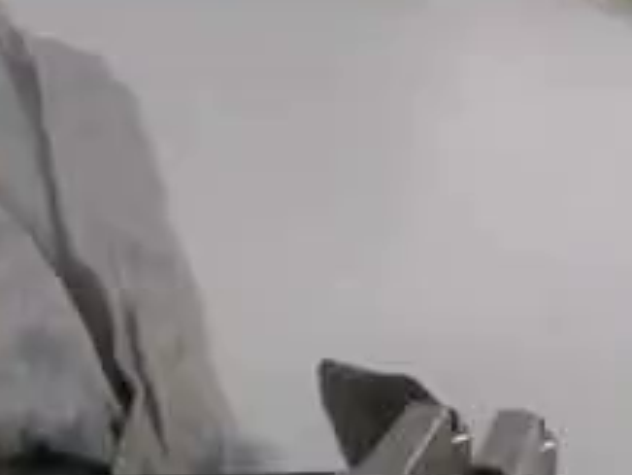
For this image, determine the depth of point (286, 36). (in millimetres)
It's roughly 435 mm from the lens.
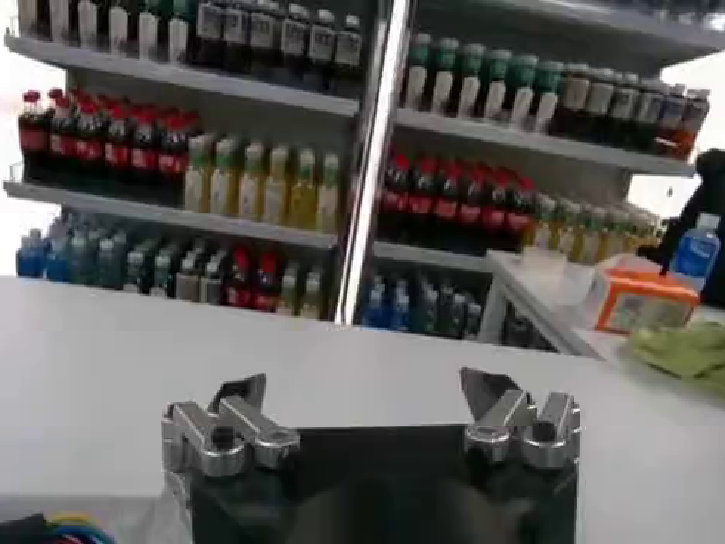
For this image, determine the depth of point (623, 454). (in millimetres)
It's roughly 463 mm from the lens.
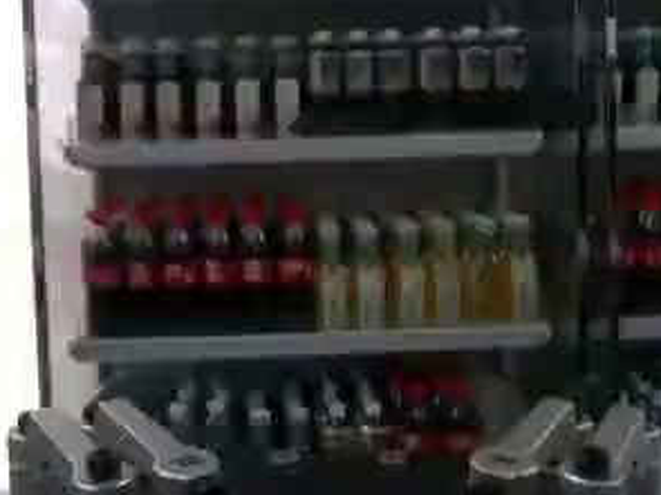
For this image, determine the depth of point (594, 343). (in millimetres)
It's roughly 1313 mm from the lens.
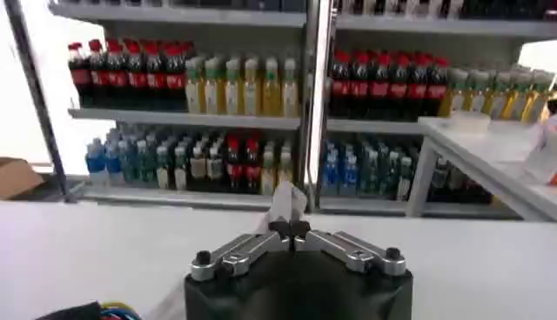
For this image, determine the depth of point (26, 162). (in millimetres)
It's roughly 1691 mm from the lens.
